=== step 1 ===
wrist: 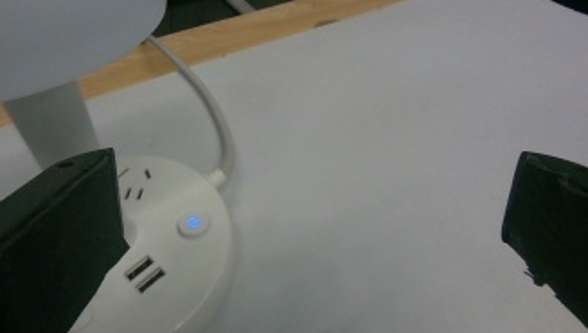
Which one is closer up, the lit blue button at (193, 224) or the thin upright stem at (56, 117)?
The thin upright stem

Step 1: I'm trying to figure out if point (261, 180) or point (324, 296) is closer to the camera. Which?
Point (324, 296)

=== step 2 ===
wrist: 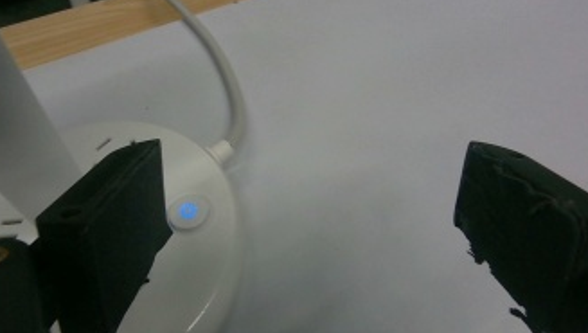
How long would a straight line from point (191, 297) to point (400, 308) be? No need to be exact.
0.08 meters

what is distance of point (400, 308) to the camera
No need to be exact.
0.16 meters

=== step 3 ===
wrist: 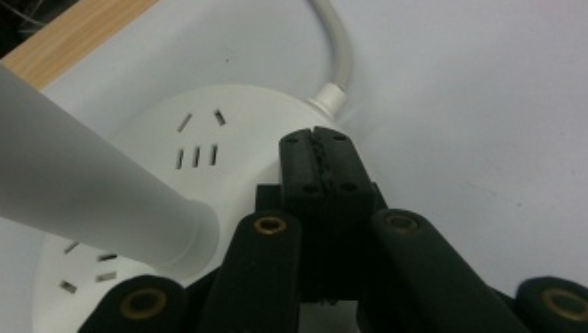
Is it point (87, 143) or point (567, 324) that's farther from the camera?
Point (87, 143)

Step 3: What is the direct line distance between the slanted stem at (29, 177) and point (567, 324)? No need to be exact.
0.08 meters

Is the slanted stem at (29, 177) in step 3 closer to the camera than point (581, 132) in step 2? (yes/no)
Yes

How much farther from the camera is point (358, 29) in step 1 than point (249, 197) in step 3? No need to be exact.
0.28 meters

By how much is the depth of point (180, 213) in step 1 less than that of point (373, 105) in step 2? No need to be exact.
0.03 meters

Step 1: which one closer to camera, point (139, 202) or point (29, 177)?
Point (139, 202)

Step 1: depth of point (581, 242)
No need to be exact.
0.07 meters

